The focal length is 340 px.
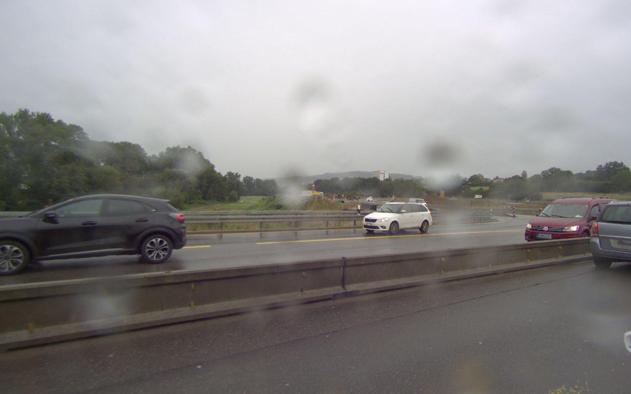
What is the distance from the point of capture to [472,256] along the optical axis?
629cm

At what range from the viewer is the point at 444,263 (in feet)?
20.8

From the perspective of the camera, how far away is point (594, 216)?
744cm

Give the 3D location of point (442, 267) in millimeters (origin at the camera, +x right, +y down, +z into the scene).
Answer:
(2397, 1274, 6314)

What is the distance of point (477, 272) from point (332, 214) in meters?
12.1

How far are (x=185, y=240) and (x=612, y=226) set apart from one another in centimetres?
949

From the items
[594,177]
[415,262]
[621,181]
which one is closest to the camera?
[415,262]

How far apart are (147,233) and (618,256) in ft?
33.4

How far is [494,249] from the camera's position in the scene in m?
7.19

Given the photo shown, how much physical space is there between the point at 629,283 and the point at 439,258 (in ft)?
13.6

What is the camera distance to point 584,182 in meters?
7.67

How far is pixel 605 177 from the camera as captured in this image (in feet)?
24.2

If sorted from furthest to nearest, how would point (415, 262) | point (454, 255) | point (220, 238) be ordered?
point (220, 238)
point (454, 255)
point (415, 262)

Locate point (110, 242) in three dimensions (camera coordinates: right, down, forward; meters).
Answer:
(-4.39, 0.95, 7.20)

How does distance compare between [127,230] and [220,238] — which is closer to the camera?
[127,230]

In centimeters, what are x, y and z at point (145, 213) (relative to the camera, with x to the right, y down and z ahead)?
(-386, 35, 762)

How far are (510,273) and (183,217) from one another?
724cm

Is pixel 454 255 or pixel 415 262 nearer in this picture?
pixel 415 262

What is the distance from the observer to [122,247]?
7.28 meters

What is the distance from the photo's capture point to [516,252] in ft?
25.8

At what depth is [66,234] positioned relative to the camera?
6779mm

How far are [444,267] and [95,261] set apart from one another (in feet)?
24.0

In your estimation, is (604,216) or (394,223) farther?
(394,223)
